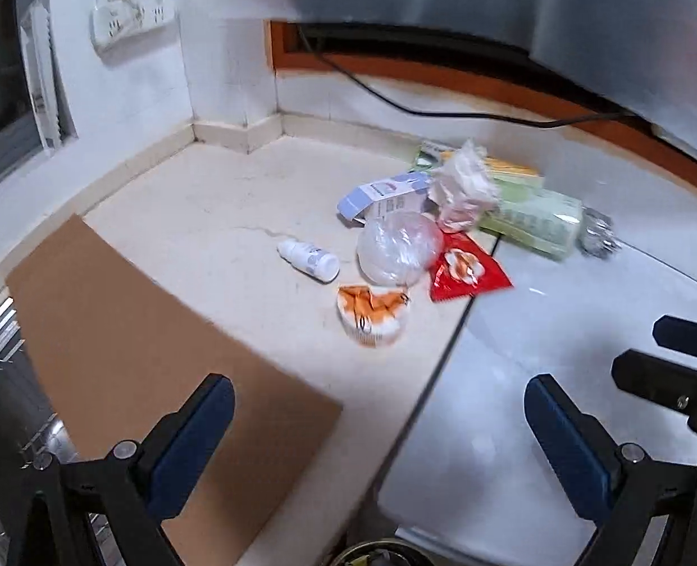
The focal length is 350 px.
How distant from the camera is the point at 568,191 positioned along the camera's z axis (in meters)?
0.35

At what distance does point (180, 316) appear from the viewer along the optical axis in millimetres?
276

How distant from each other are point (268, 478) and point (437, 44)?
17.92 inches

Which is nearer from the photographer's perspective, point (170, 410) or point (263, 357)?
point (170, 410)

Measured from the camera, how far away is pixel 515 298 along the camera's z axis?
0.961 feet

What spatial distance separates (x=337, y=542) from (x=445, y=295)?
0.21m

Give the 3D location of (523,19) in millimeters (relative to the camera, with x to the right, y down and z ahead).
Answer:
(162, -255, 229)

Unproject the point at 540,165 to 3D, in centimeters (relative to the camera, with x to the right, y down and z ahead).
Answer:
(23.1, -14.4, 35.8)

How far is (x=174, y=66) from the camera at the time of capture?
459mm

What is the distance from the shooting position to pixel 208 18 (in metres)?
0.38

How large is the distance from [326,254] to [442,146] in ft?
0.79

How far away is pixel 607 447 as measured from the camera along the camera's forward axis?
6.0 cm

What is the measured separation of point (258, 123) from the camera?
0.50 meters

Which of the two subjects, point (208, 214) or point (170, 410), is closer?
point (170, 410)

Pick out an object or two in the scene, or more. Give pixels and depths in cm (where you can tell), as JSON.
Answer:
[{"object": "brown cardboard sheet", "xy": [152, 348], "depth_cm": 25.4}, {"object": "orange wrapper", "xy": [372, 312], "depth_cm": 25.6}, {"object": "blue-white carton", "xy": [383, 195], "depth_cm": 34.3}, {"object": "crumpled tissue bag", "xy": [464, 186], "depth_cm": 29.7}, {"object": "switch panel", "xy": [127, 3]}, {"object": "small white bottle", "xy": [308, 260], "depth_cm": 29.9}]

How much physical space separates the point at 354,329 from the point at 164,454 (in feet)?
0.64

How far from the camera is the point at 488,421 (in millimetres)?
217
